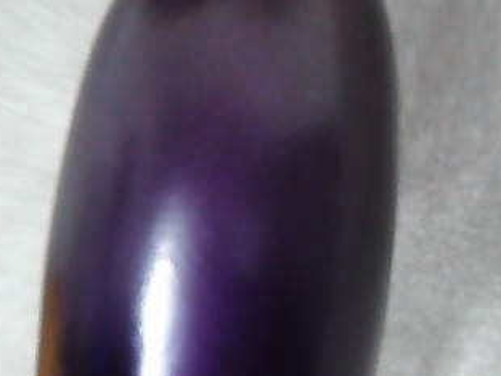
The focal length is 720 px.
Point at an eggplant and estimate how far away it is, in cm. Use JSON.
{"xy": [215, 290], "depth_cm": 7.2}
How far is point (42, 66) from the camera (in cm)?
17.5
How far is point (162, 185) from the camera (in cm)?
7.3
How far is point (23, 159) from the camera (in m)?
0.179
